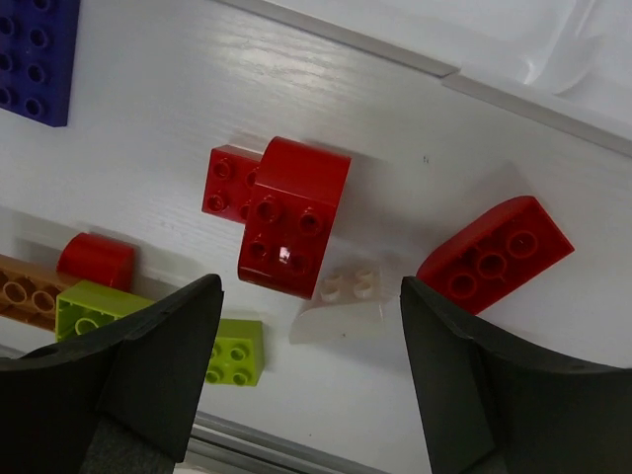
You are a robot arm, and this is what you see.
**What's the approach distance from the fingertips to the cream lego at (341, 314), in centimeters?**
0.7 cm.

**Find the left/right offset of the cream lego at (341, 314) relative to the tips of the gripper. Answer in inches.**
0.5 in right.

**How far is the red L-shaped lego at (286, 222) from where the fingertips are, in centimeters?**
2.6 cm.

